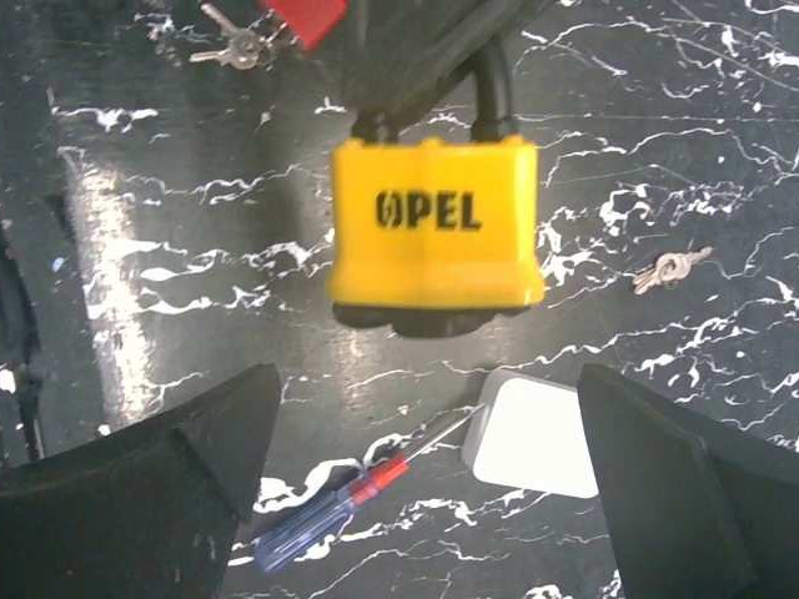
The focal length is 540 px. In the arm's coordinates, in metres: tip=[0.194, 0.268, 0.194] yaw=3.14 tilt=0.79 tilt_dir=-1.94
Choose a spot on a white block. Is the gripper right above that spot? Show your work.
White block: pixel (533, 436)
Where the gripper would land: (325, 298)
Offset right in the image: about 0.126 m
Offset up in the image: about -0.095 m
Image right, in the arm's axes = (cos(yaw), sin(yaw)) = (cos(3.14), sin(3.14)) = (-1.000, 0.002)
Image up, in the arm's axes = (-sin(yaw), cos(yaw)) = (-0.002, -1.000)
Move = offset right * image right + offset up * image up = 0.126 * (-1.000, 0.002) + (-0.095) * (-0.002, -1.000) = (-0.126, 0.095) m
Target = tip + move = (0.194, 0.268) + (-0.126, 0.095) = (0.068, 0.363) m
Length of the move = sqrt((-0.126)^2 + 0.095^2) = 0.158 m
Lined up (within 0.02 m)? 0.158 >= 0.02, so no
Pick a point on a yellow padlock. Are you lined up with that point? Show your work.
Yellow padlock: pixel (437, 222)
Where the gripper would land: (325, 298)
Offset right in the image: about -0.009 m, ignoring height (the point only appears right of the landing spot because of the viewpoint)
Offset up in the image: about 0.041 m
Image right, in the arm's axes = (cos(yaw), sin(yaw)) = (cos(3.14), sin(3.14)) = (-1.000, 0.002)
Image up, in the arm's axes = (-sin(yaw), cos(yaw)) = (-0.002, -1.000)
Move = offset right * image right + offset up * image up = -0.009 * (-1.000, 0.002) + 0.041 * (-0.002, -1.000) = (0.009, -0.041) m
Target = tip + move = (0.194, 0.268) + (0.009, -0.041) = (0.203, 0.227) m
Length of the move = sqrt(0.009^2 + (-0.041)^2) = 0.042 m
Lined up (within 0.02 m)? 0.042 >= 0.02, so no
